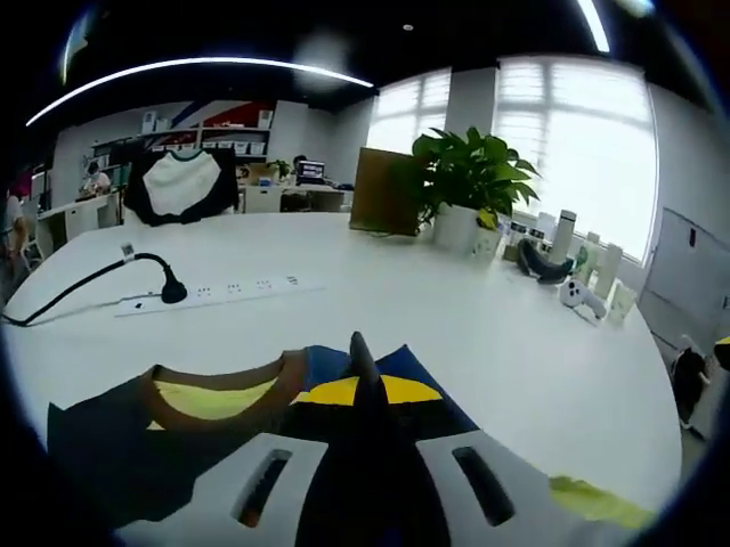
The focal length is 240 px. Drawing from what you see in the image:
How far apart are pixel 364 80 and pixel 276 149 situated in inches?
86.21

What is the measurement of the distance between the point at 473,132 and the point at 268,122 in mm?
4666

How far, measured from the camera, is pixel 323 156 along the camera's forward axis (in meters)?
4.724

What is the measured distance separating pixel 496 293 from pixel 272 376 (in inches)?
15.50

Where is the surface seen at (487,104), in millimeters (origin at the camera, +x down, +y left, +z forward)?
(-1762, -1208, 1876)

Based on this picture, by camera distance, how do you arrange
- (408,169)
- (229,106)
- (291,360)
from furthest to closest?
(229,106) → (408,169) → (291,360)

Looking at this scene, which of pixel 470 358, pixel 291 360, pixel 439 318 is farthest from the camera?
pixel 439 318

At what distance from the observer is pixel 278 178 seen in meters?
2.585

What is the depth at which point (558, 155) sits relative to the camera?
146.3 cm

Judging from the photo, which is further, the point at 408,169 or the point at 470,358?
the point at 408,169

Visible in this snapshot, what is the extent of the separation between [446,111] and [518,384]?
3051 millimetres

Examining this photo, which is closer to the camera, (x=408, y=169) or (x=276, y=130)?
(x=408, y=169)

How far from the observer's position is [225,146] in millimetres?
3454

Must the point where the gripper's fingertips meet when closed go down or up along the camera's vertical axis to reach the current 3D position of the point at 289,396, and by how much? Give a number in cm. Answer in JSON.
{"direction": "down", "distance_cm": 3.4}

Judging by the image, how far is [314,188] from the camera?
2632mm

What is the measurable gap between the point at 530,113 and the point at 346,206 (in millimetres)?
2442

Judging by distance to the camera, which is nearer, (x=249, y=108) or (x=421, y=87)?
(x=421, y=87)

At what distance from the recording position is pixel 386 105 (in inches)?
129.29

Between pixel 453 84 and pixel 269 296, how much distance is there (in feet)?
10.341

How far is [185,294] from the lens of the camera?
0.227 metres

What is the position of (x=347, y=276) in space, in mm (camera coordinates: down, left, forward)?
(9, 41, 376)

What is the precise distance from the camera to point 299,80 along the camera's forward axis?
3.315m

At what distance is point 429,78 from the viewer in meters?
2.472

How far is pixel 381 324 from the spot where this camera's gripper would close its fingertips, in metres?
0.139

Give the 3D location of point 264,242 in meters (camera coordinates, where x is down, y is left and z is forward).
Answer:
(-0.061, 0.237, 0.480)

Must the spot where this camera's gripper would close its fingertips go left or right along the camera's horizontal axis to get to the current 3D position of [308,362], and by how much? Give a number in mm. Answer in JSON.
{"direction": "left", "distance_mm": 48}

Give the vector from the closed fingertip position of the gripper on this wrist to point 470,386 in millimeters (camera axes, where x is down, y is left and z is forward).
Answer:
(52, -88, 57)
